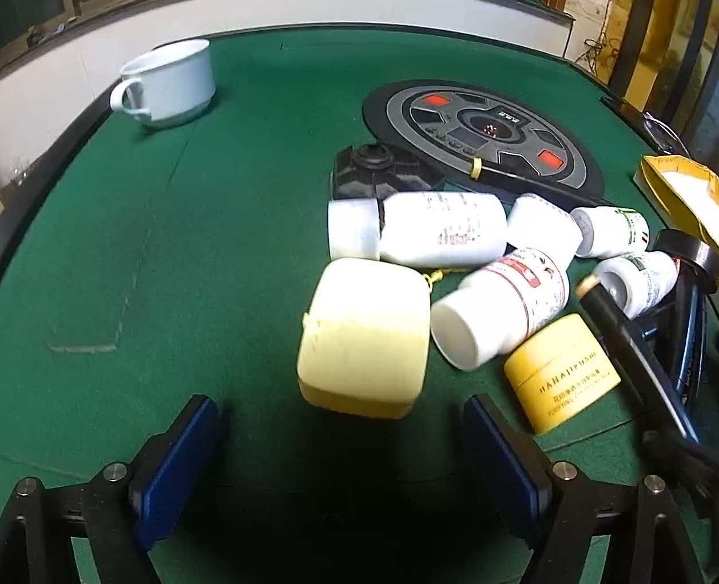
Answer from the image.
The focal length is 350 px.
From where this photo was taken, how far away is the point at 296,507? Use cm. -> 10.7 cm
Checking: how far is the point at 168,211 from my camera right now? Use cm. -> 19.2 cm
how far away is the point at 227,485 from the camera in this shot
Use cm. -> 10.9 cm
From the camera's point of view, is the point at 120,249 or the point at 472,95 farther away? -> The point at 472,95
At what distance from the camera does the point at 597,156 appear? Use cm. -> 28.8 cm
